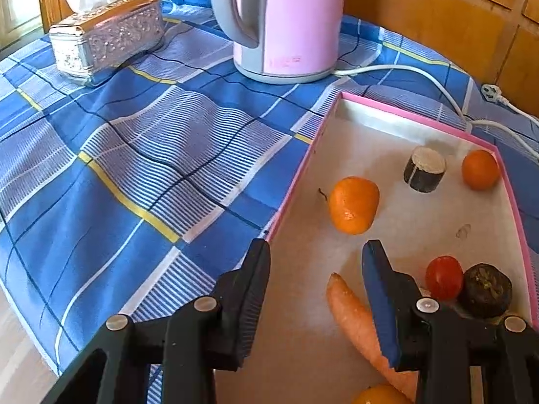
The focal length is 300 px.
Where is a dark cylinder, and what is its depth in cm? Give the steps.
Pixel: (425, 170)
Edge pixels: (407, 162), (442, 178)
Size in the image = sqrt((442 - 407)**2 + (178 - 162)**2) = 38 px
Real size ~ 3.2 cm
Distance = focal length * real size / size in the image = 300 * 3.2 / 38 = 25.3 cm
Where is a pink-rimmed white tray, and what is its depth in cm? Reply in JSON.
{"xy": [415, 219], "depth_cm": 22.7}
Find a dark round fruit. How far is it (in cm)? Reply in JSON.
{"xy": [486, 289], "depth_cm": 16.3}
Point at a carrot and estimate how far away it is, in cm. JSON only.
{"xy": [356, 321], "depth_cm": 13.9}
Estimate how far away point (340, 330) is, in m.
0.155
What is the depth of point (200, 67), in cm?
36.6
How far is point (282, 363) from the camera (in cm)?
13.4
